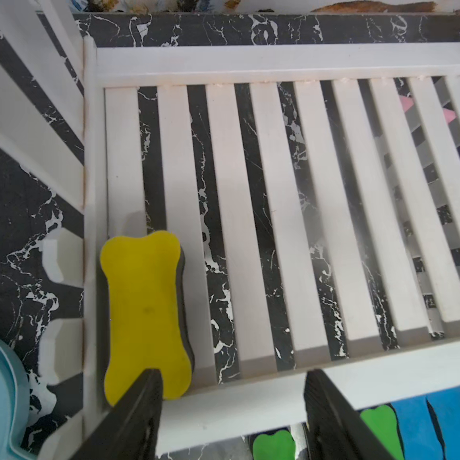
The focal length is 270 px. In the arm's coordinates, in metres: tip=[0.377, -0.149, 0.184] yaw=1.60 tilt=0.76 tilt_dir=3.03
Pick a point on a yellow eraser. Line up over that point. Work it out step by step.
Yellow eraser: at (142, 263)
Going straight down, the gripper lands at: (224, 363)
Gap right in the image ≈ -0.041 m
Gap up in the image ≈ 0.044 m
Image right, in the arm's axes = (cos(yaw), sin(yaw)) = (cos(1.60), sin(1.60)) = (-0.029, 1.000)
Image up, in the arm's axes = (-sin(yaw), cos(yaw)) = (-1.000, -0.029)
Move = gap right × image right + gap up × image up = -0.041 × (-0.029, 1.000) + 0.044 × (-1.000, -0.029) = (-0.043, -0.042) m
New position = tip + move = (0.377, -0.149) + (-0.043, -0.042) = (0.334, -0.191) m
Distance to move = √((-0.043)² + (-0.042)²) = 0.060 m
Lined up to begin with (within 0.02 m)? 0.060 ≥ 0.02, so no
